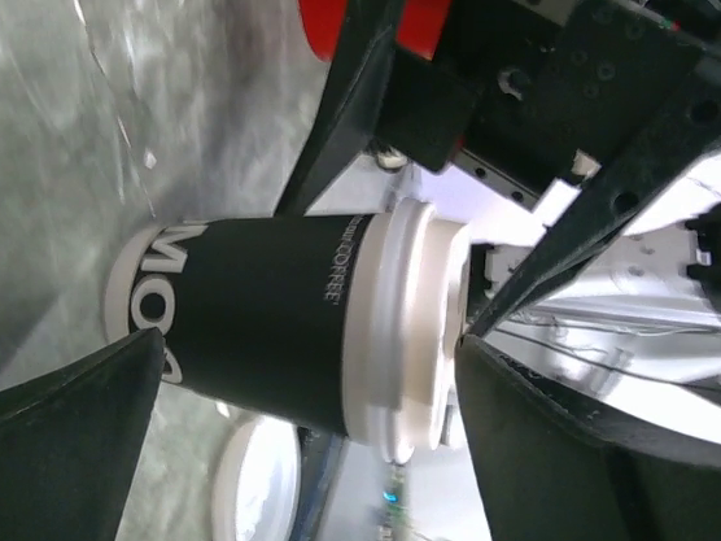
**Question:** Tell me whether the white lid at x=257, y=480 is left or right of the end effector. Answer in a sentence.
**Answer:** Compared with the jaws, the white lid at x=257, y=480 is off to the left.

**Question:** Is 20mm more than the distance from the fingertips to the cup at x=320, y=322? Answer yes or no.
**Answer:** Yes.

**Question:** tcp to the white lid at x=257, y=480 along the approach axis, how far
Answer in a sentence.
**Answer:** Moving straight along its axis, the tool tip reaches the level of the white lid at x=257, y=480 after 25mm.

